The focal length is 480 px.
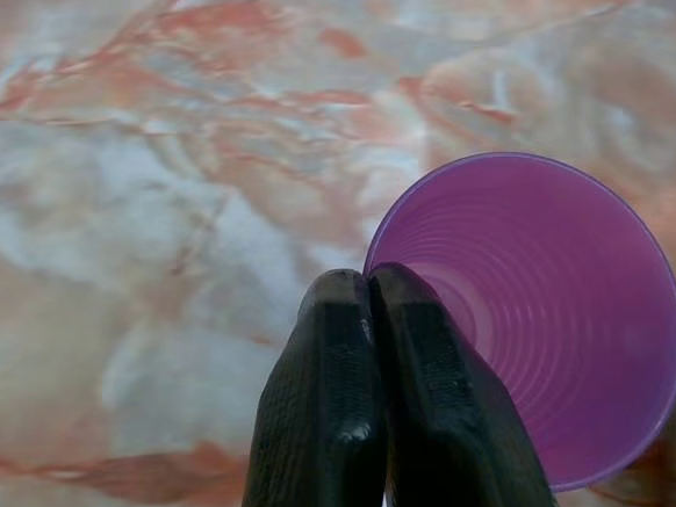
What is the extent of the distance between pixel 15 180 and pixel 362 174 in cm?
15.4

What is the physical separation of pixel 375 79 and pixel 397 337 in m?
0.216

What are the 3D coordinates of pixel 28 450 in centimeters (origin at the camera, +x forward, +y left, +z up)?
(16.0, 10.6, -6.8)

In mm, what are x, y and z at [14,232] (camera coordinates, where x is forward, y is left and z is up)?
(190, 133, 9)

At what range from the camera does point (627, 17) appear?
0.319 m

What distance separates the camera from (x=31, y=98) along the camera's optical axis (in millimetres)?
219

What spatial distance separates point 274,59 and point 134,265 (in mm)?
133

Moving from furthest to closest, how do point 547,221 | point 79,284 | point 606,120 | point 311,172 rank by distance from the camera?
point 606,120
point 311,172
point 79,284
point 547,221

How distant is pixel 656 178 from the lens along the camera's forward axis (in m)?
0.262

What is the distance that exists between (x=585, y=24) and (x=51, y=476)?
374 mm

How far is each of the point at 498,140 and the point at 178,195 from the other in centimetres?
16.6

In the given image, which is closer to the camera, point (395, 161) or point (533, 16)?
point (395, 161)

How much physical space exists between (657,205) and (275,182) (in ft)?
0.663

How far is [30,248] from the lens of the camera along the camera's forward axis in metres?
0.189

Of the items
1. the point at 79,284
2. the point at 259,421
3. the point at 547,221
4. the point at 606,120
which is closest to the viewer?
the point at 259,421

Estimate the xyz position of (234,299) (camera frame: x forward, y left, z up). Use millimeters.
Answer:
(193, 43, -19)

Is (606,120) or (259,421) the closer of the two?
(259,421)

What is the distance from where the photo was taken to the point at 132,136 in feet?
0.716

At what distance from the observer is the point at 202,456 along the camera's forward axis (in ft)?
0.552

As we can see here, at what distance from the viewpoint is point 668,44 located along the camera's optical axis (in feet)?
1.032

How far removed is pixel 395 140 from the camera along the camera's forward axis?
241 mm

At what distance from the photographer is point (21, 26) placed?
0.235m

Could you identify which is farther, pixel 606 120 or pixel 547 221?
pixel 606 120
